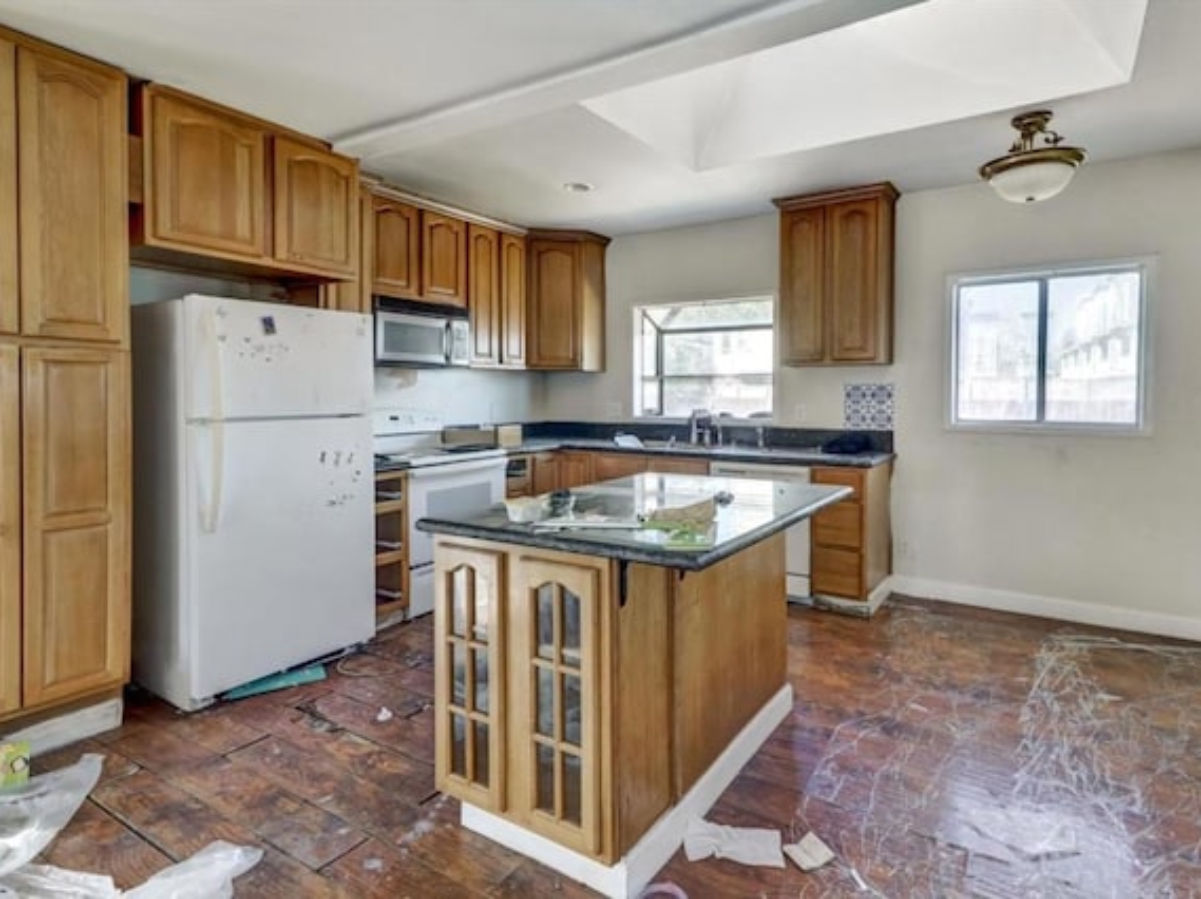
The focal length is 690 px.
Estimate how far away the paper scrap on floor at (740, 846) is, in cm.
194.2
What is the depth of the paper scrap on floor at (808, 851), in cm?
189.9
